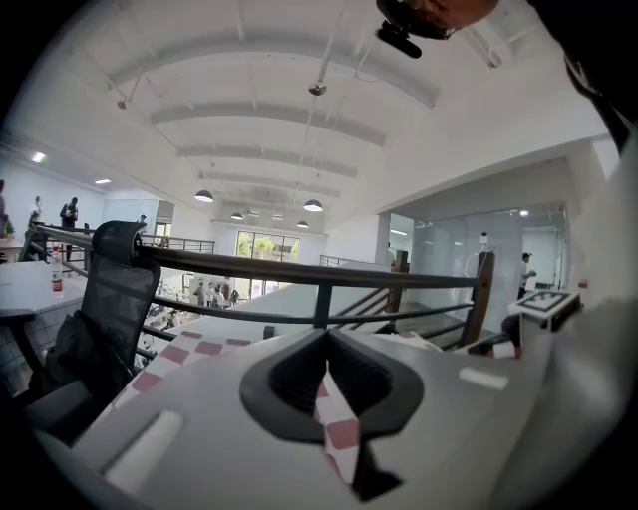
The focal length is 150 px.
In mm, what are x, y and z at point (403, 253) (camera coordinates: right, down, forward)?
(1350, -30, 2335)

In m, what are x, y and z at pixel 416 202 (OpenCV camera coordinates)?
(1.870, -1.051, 2.627)

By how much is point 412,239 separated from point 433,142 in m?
2.74

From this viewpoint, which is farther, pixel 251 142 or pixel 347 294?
pixel 251 142

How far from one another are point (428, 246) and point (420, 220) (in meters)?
0.78

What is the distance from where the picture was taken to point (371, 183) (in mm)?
3320

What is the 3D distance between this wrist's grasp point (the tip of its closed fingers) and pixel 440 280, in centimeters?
99.2

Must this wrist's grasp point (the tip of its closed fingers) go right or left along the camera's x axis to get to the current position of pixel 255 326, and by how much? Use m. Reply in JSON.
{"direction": "left", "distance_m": 0.887}

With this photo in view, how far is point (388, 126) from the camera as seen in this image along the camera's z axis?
227.4 centimetres

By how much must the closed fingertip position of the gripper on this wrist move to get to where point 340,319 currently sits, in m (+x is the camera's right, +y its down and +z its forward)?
(0.074, 0.236, 0.535)

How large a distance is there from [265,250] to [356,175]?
3.90 meters

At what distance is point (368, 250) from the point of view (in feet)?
11.96

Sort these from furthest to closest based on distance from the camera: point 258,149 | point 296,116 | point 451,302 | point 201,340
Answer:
point 258,149 → point 451,302 → point 296,116 → point 201,340

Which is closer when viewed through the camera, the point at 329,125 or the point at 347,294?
the point at 347,294

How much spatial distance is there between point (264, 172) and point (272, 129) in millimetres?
1633

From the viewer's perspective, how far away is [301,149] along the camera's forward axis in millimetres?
3280

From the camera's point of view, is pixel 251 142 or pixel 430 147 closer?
pixel 430 147

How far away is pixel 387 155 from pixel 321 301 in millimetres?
3369

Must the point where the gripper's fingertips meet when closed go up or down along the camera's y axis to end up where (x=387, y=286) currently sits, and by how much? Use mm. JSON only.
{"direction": "down", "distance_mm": 97}

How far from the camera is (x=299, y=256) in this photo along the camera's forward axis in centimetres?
541.1

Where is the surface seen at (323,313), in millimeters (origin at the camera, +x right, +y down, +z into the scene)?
(5, 247, 616)

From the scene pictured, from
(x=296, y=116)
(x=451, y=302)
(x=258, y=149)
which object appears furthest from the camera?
(x=258, y=149)

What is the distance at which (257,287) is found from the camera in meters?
5.44

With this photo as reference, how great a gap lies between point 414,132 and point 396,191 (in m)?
1.10

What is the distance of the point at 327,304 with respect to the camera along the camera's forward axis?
2.028 feet

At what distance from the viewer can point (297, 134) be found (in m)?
2.79

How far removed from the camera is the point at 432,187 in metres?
1.74
